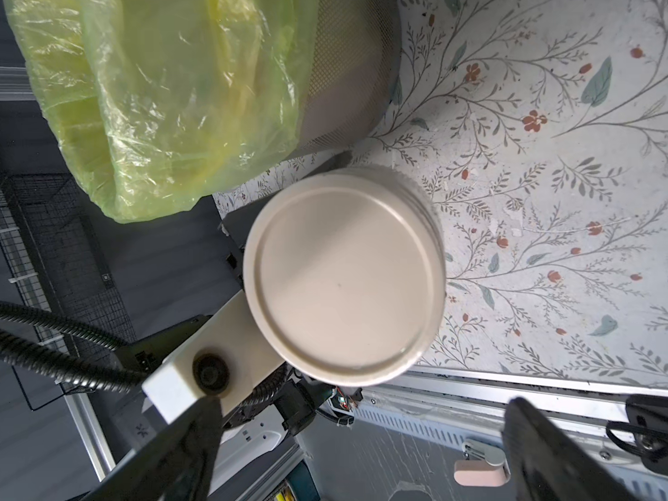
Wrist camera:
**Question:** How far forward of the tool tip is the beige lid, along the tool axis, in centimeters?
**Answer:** 3.5

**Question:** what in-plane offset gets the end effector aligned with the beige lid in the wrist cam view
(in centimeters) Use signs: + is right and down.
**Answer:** (-0.9, -2.9)

